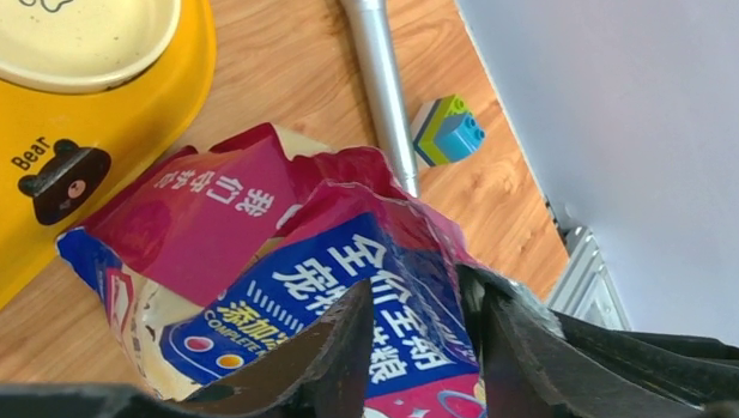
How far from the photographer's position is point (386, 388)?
23.7 cm

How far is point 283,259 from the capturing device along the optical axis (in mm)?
196

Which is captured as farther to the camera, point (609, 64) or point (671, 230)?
point (671, 230)

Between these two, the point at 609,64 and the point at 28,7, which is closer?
the point at 28,7

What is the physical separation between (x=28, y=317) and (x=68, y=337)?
0.03m

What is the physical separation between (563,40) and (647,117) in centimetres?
13.8

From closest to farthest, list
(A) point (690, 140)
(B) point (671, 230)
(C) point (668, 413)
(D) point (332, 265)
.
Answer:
(C) point (668, 413) < (D) point (332, 265) < (A) point (690, 140) < (B) point (671, 230)

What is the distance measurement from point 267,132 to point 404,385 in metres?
0.16

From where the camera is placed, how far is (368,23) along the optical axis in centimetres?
46.3

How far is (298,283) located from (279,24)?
12.07 inches

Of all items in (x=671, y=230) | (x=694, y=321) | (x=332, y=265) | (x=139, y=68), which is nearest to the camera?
(x=332, y=265)

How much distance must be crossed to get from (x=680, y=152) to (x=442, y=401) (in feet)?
1.71

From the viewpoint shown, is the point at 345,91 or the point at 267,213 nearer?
the point at 267,213

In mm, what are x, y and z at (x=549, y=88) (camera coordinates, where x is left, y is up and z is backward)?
(-232, 156, -651)

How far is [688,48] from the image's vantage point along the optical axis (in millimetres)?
520

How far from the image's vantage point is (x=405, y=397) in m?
0.24

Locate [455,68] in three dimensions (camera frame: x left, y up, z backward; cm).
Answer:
(-9.8, 15.7, -58.1)

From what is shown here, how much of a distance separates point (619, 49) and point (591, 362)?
57.9cm

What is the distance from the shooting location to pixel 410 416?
24.4 centimetres

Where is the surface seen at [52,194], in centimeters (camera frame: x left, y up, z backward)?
(17.2, 0.7, -30.4)

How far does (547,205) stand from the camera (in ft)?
2.37

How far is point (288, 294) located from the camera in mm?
205

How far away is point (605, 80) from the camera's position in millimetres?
599
